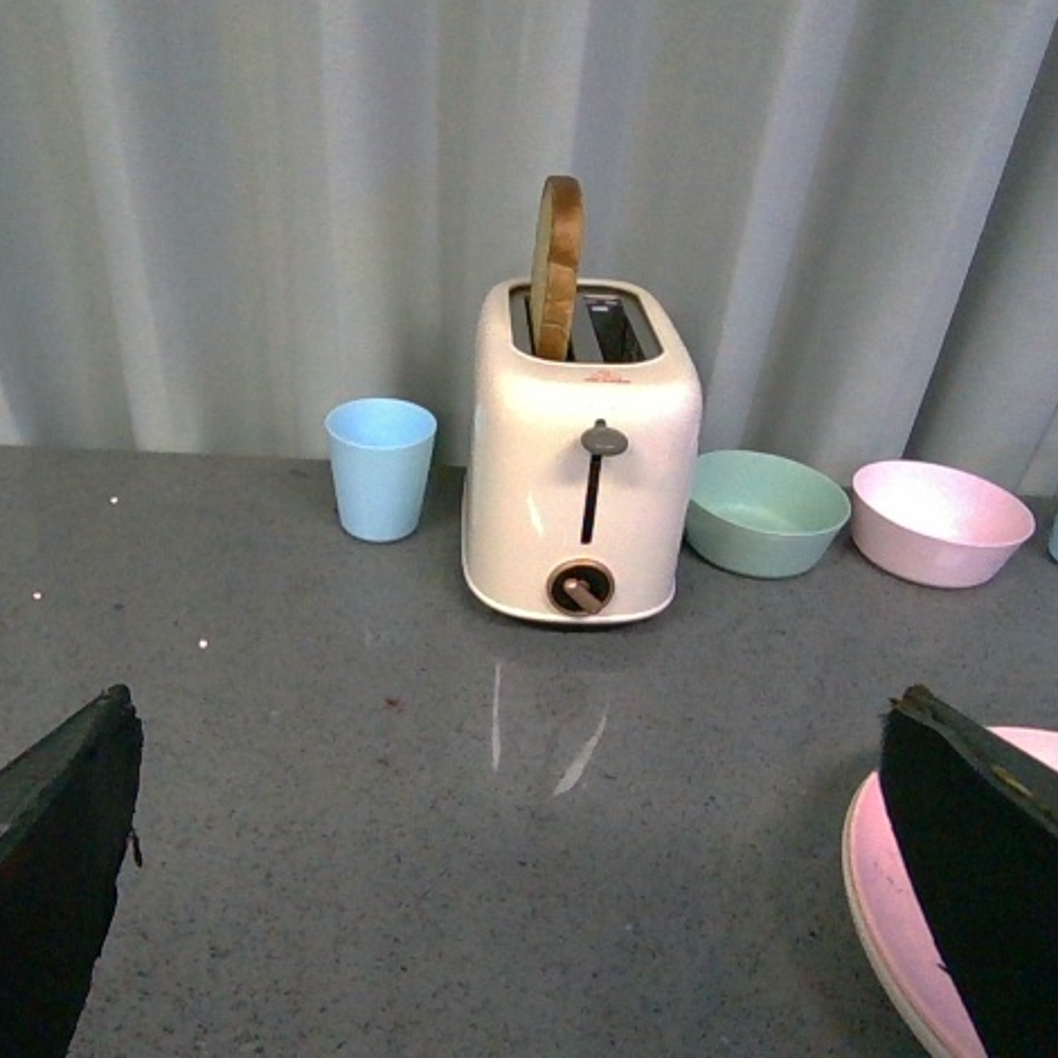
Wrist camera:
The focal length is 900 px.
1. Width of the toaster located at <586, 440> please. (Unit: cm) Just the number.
12.8
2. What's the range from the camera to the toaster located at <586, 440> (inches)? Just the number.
18.6
